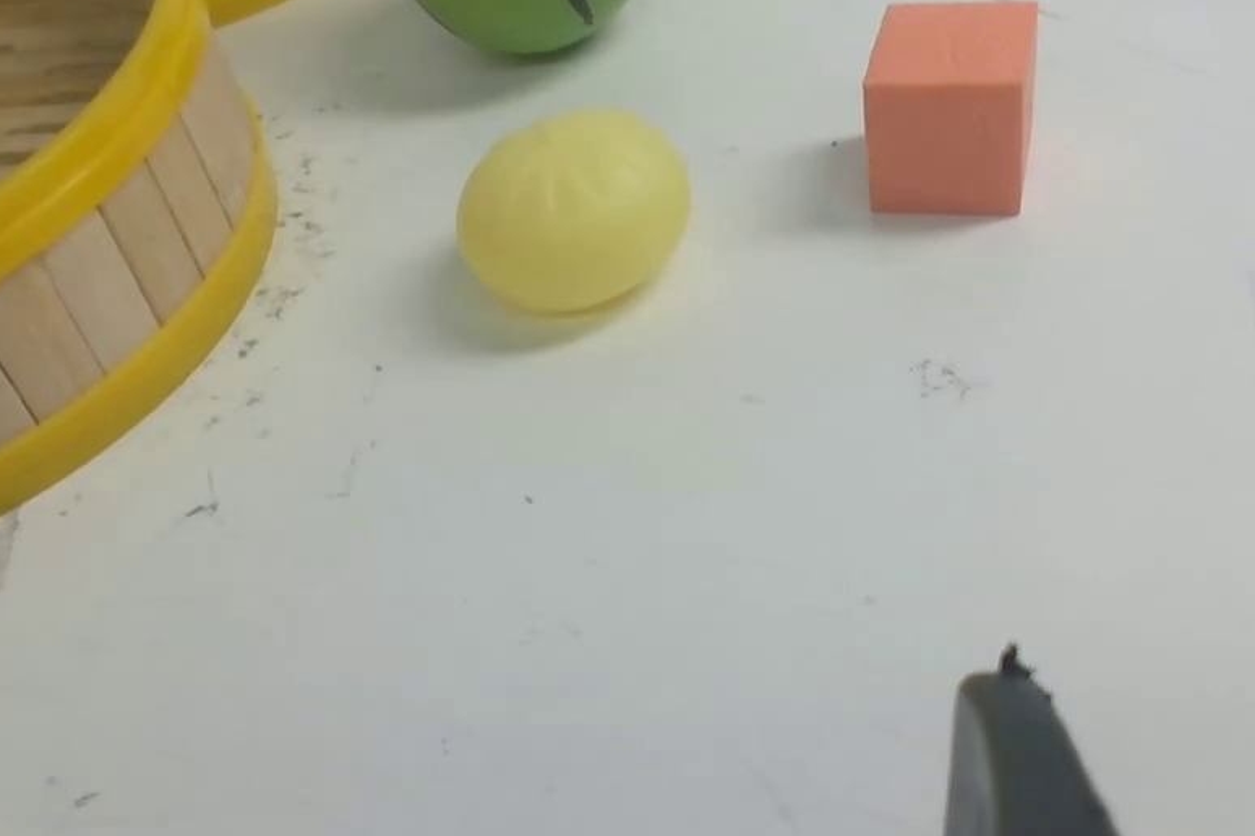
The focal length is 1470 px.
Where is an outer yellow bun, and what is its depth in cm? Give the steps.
Location: (576, 191)
Edge pixels: (459, 240), (687, 183)
Size in pixels = √((687 − 459)² + (240 − 183)²) = 235 px
Actual size ≈ 5.1 cm
Distance from the camera = focal length × actual size / size in pixels = 1470 × 5.1 / 235 = 31.9 cm
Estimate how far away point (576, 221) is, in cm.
30.9
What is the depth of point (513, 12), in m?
0.382
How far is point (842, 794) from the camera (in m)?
0.234
